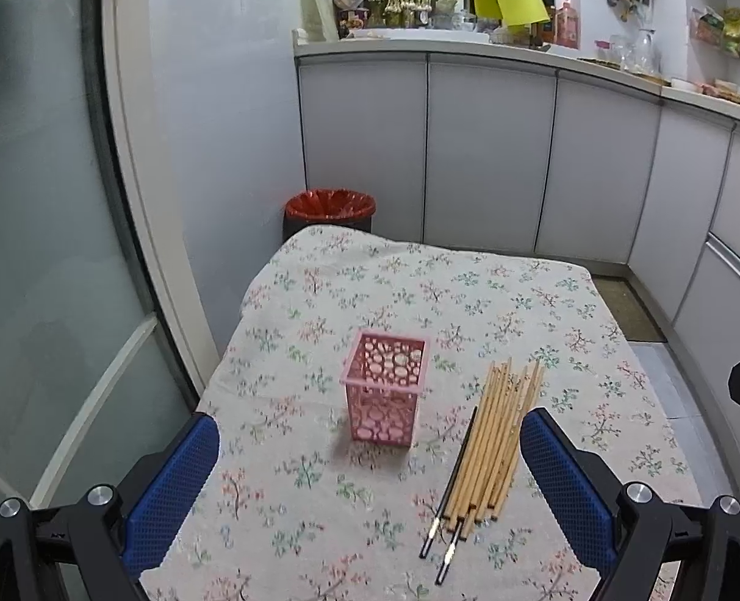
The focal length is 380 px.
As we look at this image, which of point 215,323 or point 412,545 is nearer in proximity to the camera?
point 412,545

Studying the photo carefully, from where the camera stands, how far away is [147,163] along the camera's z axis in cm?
31.6

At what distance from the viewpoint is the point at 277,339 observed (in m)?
0.522

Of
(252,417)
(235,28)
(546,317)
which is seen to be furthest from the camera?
(235,28)

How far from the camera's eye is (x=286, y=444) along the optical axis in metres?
0.385

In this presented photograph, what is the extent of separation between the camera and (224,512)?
1.009 ft

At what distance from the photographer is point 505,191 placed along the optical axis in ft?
3.676

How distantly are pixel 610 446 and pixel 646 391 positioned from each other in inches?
5.04

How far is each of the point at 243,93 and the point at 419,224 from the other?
0.713 metres

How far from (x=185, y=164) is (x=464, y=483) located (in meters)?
0.639

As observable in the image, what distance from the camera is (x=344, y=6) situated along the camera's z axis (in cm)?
124.5

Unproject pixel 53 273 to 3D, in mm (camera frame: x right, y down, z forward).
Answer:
(-264, -25, 231)

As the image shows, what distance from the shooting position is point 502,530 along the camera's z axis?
0.955ft

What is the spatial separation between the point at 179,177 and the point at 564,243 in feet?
3.887

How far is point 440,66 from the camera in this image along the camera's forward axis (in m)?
0.932

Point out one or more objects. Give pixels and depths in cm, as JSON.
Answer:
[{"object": "pink perforated holder", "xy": [385, 392], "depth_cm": 33.8}]

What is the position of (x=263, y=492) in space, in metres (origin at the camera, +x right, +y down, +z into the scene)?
(-0.107, 0.193, 0.332)

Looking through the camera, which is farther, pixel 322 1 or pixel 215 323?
pixel 322 1
